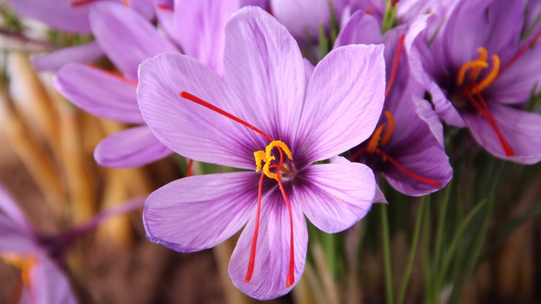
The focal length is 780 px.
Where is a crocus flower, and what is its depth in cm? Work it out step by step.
Location: (264, 144)
Edges: (233, 281), (291, 37)
Apparent span = sqrt((291 - 233)**2 + (281 - 37)**2) = 251 px
Real span ~ 6.0 cm
Distance = focal length * real span / apparent span = 780 * 6.0 / 251 = 18.6 cm
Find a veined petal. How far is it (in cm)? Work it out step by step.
Location: (264, 71)
Edges: (246, 7), (293, 151)
Apparent span = sqrt((293 - 246)**2 + (151 - 7)**2) = 151 px
Real span ~ 3.6 cm
Distance = focal length * real span / apparent span = 780 * 3.6 / 151 = 18.6 cm
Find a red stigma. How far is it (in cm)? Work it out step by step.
Location: (222, 112)
Edges: (180, 92), (273, 139)
Apparent span = sqrt((273 - 180)**2 + (139 - 92)**2) = 104 px
Real span ~ 2.4 cm
Distance = focal length * real span / apparent span = 780 * 2.4 / 104 = 18.0 cm
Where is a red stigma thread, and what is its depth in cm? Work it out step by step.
Location: (255, 233)
Edges: (247, 282), (262, 172)
Apparent span = sqrt((262 - 247)**2 + (282 - 172)**2) = 111 px
Real span ~ 2.6 cm
Distance = focal length * real span / apparent span = 780 * 2.6 / 111 = 18.3 cm
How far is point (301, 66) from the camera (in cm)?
18.2
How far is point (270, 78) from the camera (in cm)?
18.7
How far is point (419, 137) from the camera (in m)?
0.20
